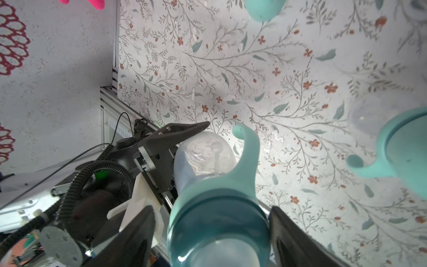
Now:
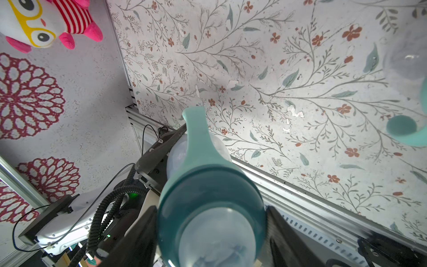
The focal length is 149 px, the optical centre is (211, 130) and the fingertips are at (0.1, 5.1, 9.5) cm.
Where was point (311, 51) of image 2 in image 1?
[301, 91]
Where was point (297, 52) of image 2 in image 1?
[290, 89]
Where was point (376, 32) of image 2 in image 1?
[346, 93]
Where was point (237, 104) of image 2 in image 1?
[229, 116]
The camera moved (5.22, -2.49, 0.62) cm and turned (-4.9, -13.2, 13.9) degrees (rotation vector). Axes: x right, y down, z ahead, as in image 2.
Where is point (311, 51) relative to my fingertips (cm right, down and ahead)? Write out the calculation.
Same point in image 1: (301, 91)
Lens distortion: small
Without the rotation = (301, 91) rotated by (4.9, 13.2, -13.9) degrees = (343, 38)
Disparity in x = 343 - 311 = 32 px
Pixels from centre = 343 - 211 = 132 px
Depth = (focal length * move right - pixels from centre * move ahead) / disparity = (149 * 5.22 - 132 * 0.62) / 32 = (777.78 - 81.84) / 32 = 695.94 / 32 = 21.7 cm
Right of the camera ~ 14.6 cm
Down from the camera ~ -10.8 cm
From the fingertips = (right, down, depth) - fingertips = (14.6, -10.8, 21.7) - (0.1, 5.1, 9.5) = (14.5, -15.9, 12.2) cm
Is that point where the fingertips would close? no
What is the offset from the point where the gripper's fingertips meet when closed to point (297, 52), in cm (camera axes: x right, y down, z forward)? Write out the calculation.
Same point in image 1: (290, 89)
Lens distortion: small
Without the rotation = (290, 89) rotated by (4.9, 13.2, -13.9) degrees = (327, 40)
Disparity in x = 327 - 297 = 30 px
Pixels from centre = 327 - 211 = 116 px
Depth = (focal length * move right - pixels from centre * move ahead) / disparity = (149 * 5.22 - 116 * 0.62) / 30 = (777.78 - 71.92) / 30 = 705.86 / 30 = 23.5 cm
Right of the camera ~ 13.6 cm
Down from the camera ~ -11.5 cm
From the fingertips = (right, down, depth) - fingertips = (13.6, -11.5, 23.5) - (0.1, 5.1, 9.5) = (13.5, -16.6, 14.0) cm
Is that point where the fingertips would close? no
